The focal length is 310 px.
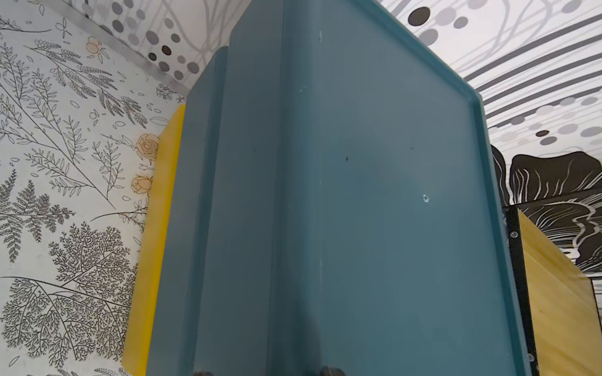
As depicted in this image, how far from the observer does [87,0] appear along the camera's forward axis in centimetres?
28.2

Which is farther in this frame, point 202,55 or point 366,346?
point 202,55

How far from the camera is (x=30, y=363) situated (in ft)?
0.641

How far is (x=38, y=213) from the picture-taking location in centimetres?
22.2

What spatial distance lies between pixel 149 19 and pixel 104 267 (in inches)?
8.90

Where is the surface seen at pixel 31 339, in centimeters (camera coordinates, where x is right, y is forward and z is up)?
(-20.1, 19.9, -10.6)

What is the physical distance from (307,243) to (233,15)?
26.8 centimetres

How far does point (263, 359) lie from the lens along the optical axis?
0.280ft

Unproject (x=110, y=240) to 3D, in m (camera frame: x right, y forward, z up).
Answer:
(-0.170, 0.253, -0.044)

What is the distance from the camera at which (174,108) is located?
0.333 m

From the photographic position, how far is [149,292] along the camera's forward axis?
0.689 feet

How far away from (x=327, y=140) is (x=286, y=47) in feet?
0.135

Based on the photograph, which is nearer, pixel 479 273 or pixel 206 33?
pixel 479 273

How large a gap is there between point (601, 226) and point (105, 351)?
650 mm

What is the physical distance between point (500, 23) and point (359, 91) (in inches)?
8.26

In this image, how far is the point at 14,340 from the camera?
19.3 cm

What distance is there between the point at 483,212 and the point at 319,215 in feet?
0.554

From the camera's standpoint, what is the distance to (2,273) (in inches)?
7.76

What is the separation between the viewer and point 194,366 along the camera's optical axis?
0.118 m

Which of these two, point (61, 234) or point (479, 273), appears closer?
point (479, 273)

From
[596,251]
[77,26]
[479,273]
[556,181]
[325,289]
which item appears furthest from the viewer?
[596,251]

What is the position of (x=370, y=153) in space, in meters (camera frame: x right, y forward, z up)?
(0.033, 0.161, 0.016)

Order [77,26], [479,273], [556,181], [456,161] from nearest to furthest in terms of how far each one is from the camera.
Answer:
[479,273] < [456,161] < [77,26] < [556,181]
